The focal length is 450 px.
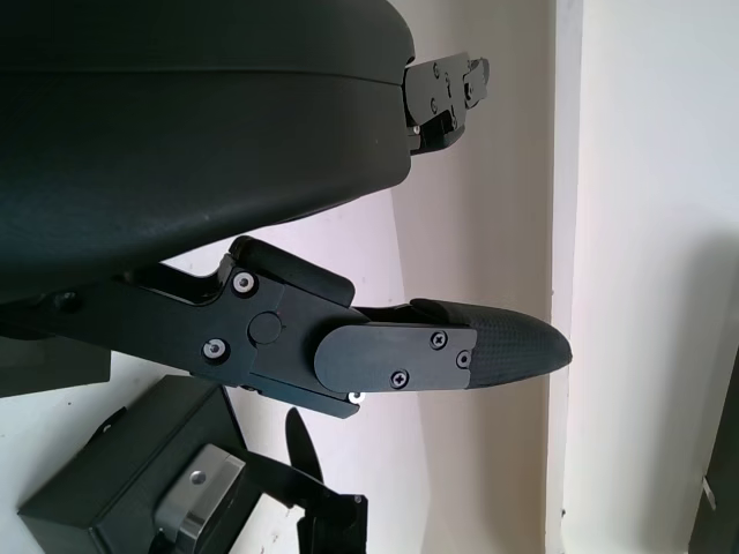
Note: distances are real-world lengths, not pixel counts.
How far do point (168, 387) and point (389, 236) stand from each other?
1.385ft

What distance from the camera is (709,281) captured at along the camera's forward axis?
62.6 cm

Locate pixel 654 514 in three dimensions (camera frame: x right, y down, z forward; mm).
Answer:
(527, 445, 828)

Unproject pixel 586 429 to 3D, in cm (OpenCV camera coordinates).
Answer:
(37.0, 26.7, 76.5)

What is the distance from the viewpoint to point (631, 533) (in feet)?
2.809

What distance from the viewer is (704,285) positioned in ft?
2.067

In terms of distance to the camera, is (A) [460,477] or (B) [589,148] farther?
(A) [460,477]

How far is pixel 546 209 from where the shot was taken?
1.886ft

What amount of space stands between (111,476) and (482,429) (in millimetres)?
701

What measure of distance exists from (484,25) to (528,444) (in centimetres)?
64.2

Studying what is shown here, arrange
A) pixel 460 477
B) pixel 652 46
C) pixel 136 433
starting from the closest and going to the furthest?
pixel 136 433, pixel 652 46, pixel 460 477

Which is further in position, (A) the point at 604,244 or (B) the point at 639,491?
(B) the point at 639,491

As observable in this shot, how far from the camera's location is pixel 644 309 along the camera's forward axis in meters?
0.658

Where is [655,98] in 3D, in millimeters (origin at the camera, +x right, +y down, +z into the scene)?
(345, -210, 540)

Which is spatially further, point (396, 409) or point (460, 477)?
point (460, 477)

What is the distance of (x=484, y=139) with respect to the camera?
556mm

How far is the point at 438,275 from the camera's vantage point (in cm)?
64.4

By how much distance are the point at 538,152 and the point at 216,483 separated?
0.508 m

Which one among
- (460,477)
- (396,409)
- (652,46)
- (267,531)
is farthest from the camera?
(460,477)

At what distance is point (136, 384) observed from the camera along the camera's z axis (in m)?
0.213

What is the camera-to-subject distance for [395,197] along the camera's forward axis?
60.8cm

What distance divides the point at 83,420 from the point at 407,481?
619 millimetres

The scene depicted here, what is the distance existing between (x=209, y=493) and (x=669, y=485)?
2.959 ft
